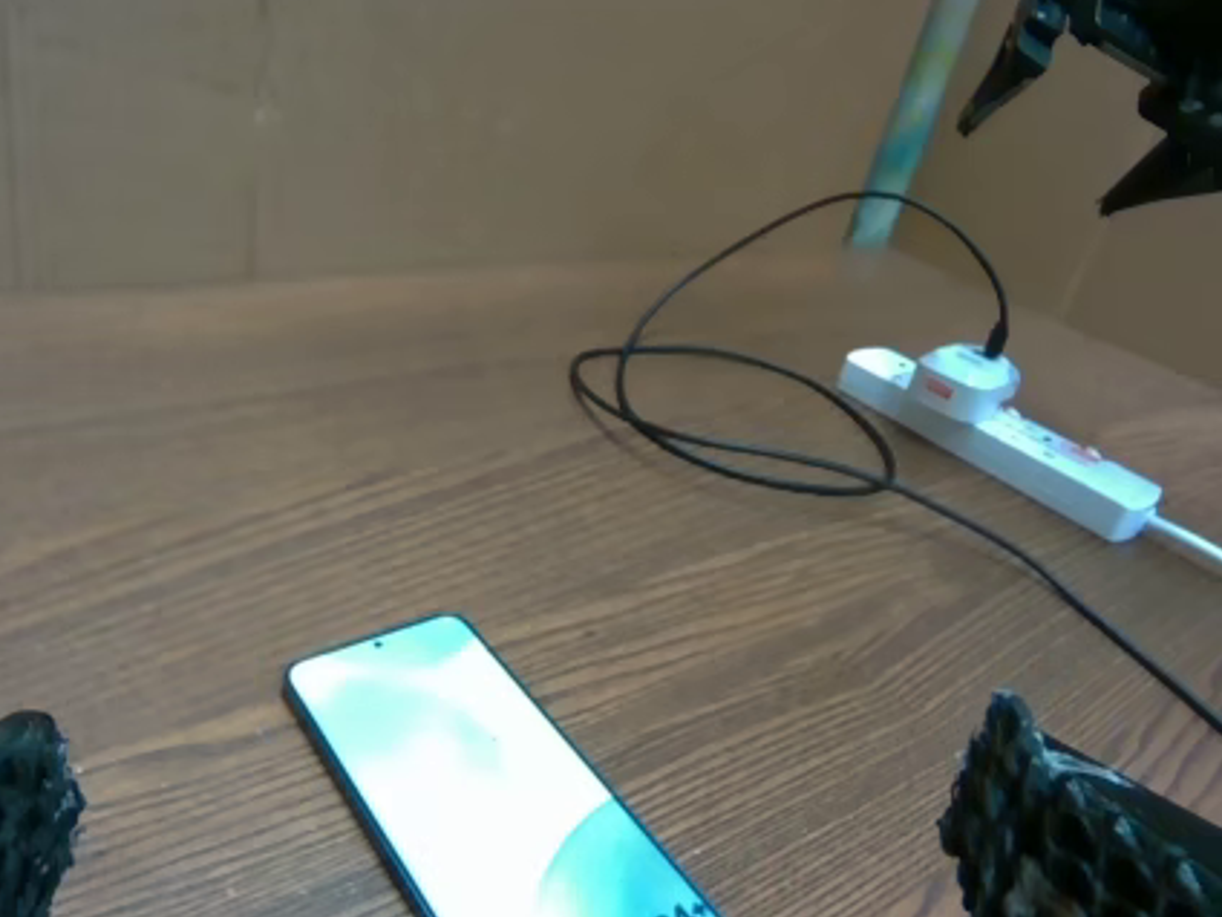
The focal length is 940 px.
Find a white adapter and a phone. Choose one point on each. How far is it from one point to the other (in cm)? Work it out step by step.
White adapter: pixel (943, 387), depth ≈ 58.2 cm
Phone: pixel (534, 869), depth ≈ 27.8 cm
Gap in the image plane ≈ 30.1 cm
Depth gap = 58.2 − 27.8 = 30.4 cm
Distance = √(gap in the image plane² + depth gap²) = √(30.1² + 30.4²) = 42.8 cm
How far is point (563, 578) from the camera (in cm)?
41.8
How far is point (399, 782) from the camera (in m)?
0.30
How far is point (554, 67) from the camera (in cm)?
71.2
